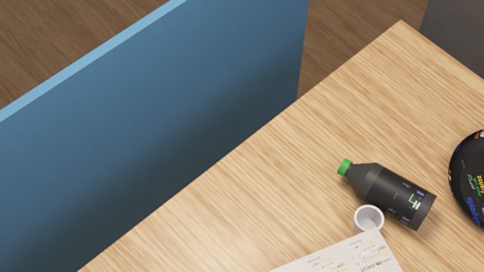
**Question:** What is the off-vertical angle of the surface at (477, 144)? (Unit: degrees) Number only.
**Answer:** 60

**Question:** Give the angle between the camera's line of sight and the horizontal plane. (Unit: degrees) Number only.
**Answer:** 57

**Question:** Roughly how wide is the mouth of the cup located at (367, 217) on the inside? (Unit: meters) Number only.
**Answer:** 0.040

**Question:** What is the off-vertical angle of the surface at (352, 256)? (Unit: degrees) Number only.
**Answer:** 90

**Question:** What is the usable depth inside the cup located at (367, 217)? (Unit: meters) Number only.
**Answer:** 0.036

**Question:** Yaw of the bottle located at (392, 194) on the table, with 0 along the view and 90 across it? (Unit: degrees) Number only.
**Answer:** 56

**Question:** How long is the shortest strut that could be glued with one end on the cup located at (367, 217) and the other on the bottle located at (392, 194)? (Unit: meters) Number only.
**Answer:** 0.006

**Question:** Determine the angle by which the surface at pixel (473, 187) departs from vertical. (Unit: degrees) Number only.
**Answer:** 90

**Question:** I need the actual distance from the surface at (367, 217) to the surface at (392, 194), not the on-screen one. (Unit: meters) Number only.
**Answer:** 0.067

